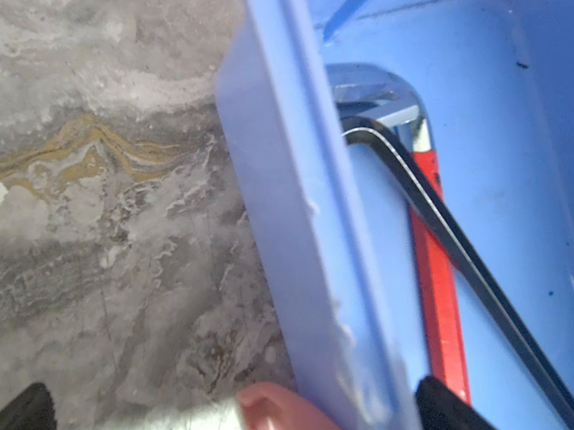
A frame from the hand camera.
You're trying to reach the hex key at (364, 132). Move left or right?
Answer: right
how far till the fingertips are even with the hex key at (364, 132)
I need it in cm.
Answer: 5.7
How far up or down in the gripper frame must the TCP shift to be aligned with the hex key at (364, 132)? I need it in cm. Positive means down.
Answer: -4.9
